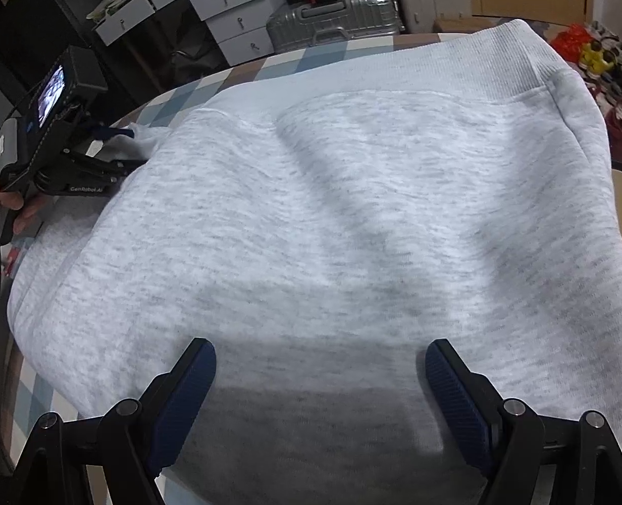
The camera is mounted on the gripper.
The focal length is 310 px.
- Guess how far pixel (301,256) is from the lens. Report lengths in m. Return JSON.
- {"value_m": 0.137}
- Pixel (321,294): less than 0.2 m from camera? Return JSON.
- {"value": true}
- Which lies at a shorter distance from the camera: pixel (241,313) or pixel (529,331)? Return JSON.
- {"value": "pixel (529,331)"}
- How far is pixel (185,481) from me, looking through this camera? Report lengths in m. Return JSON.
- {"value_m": 0.099}
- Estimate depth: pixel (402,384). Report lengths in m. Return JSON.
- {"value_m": 0.098}
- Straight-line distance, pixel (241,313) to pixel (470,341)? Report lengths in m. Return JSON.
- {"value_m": 0.090}
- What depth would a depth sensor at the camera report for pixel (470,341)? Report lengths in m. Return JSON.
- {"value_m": 0.101}
